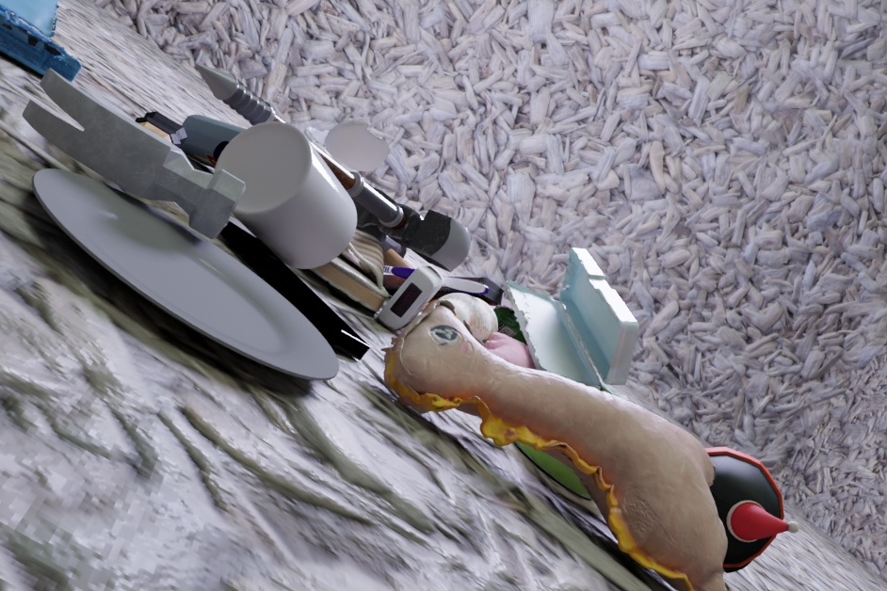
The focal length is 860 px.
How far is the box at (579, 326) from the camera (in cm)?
86.0
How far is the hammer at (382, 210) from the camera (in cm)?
75.5
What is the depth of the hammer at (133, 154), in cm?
63.6
